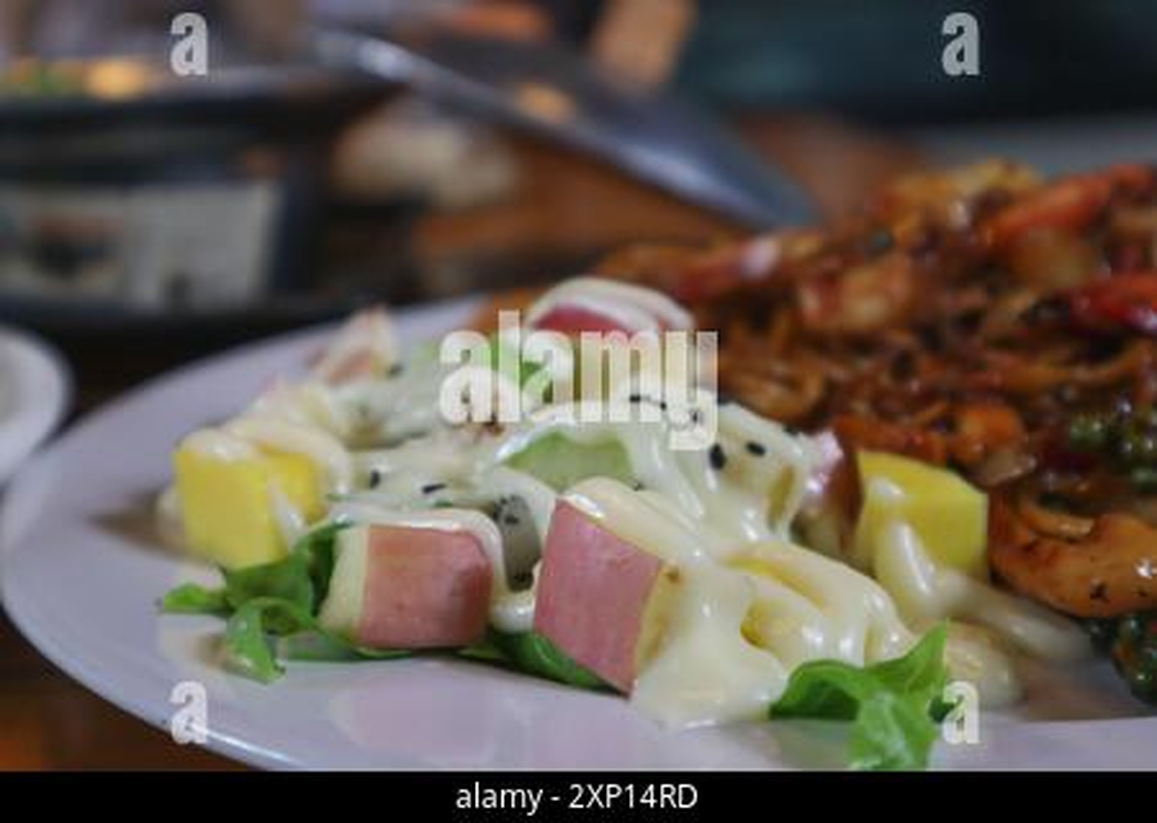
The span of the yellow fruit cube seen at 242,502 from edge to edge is 0.022 m.
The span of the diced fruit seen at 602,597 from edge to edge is 0.021 m.
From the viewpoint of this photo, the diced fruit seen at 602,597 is 0.376 m away.
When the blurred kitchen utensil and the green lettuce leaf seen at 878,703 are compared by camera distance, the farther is the blurred kitchen utensil.
